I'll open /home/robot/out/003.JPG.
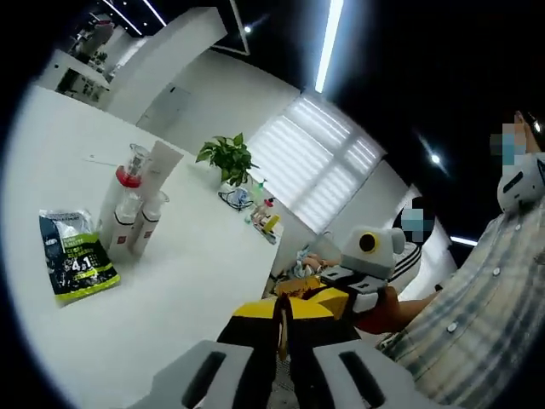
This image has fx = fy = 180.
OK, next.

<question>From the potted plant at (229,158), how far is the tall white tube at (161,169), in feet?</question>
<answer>around 2.7 ft</answer>
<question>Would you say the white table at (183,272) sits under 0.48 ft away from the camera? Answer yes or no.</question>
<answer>no</answer>
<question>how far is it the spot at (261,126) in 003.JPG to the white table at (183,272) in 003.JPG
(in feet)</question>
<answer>around 8.6 ft</answer>
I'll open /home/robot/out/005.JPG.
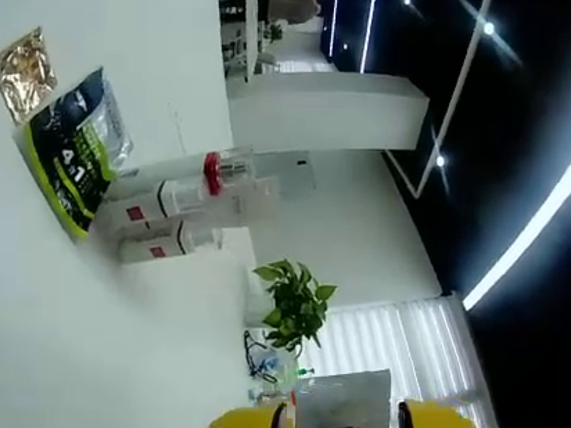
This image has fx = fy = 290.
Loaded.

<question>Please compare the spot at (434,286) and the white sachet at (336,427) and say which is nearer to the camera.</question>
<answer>the white sachet at (336,427)</answer>
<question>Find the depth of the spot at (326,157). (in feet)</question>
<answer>around 13.6 ft</answer>
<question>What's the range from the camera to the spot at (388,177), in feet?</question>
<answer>around 12.9 ft</answer>
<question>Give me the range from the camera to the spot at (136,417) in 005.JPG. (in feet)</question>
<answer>around 0.7 ft</answer>
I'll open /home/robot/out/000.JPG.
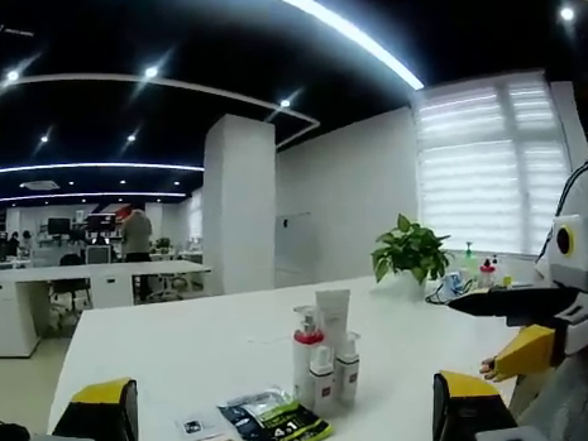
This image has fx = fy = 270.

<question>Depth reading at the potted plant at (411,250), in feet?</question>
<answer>around 3.6 ft</answer>
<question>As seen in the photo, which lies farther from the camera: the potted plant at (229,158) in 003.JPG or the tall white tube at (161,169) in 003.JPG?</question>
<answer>the potted plant</answer>
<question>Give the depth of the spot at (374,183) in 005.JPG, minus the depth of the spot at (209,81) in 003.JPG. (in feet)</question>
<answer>4.6 ft</answer>
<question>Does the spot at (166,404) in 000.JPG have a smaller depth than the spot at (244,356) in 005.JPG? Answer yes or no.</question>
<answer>yes</answer>
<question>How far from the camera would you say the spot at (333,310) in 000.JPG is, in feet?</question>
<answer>around 1.3 ft</answer>
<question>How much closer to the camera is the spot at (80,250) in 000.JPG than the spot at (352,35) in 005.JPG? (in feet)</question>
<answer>6.2 ft</answer>
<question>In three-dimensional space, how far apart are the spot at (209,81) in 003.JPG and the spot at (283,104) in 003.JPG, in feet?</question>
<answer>around 5.0 ft</answer>
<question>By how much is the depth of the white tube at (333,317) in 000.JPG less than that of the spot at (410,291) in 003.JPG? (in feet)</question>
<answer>6.7 ft</answer>
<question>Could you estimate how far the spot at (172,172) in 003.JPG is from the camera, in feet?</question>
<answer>around 2.3 ft</answer>
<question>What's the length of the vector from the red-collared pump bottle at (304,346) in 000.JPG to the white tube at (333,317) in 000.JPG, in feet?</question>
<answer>around 0.2 ft</answer>
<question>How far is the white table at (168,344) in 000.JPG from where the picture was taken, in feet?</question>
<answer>around 1.9 ft</answer>
